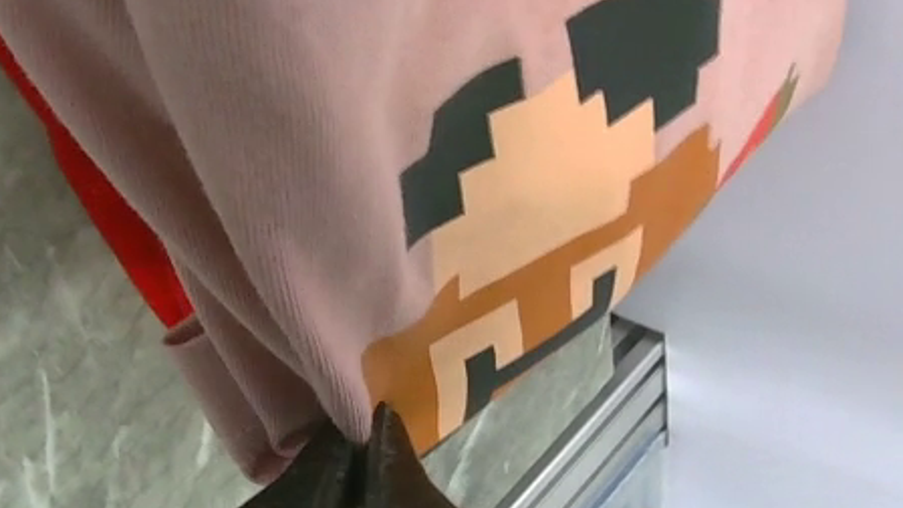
Quick sanity check: is the pink cloth at pixel (414, 99) closer than 10cm to the end effector tips? Answer: Yes
